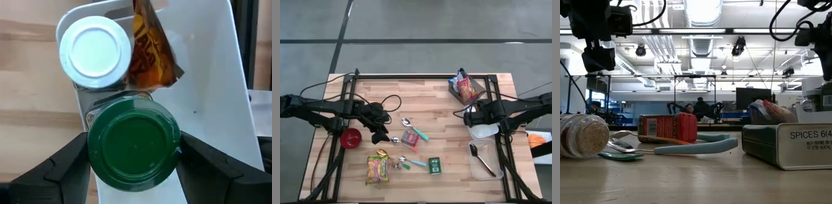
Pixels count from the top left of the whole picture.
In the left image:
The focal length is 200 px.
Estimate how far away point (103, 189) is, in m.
0.187
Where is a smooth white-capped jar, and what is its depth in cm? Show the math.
Location: (95, 50)
Edges: (69, 26), (121, 77)
Apparent size = sqrt((121 - 69)**2 + (77 - 26)**2) = 73 px
True size ~ 4.4 cm
Distance from the camera = focal length * true size / apparent size = 200 * 4.4 / 73 = 12.1 cm
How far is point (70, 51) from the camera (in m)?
0.119
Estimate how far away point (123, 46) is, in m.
0.121
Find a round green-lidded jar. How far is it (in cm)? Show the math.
Location: (134, 145)
Edges: (86, 142), (179, 140)
Apparent size = sqrt((179 - 86)**2 + (142 - 140)**2) = 93 px
True size ~ 4.3 cm
Distance from the camera = focal length * true size / apparent size = 200 * 4.3 / 93 = 9.2 cm
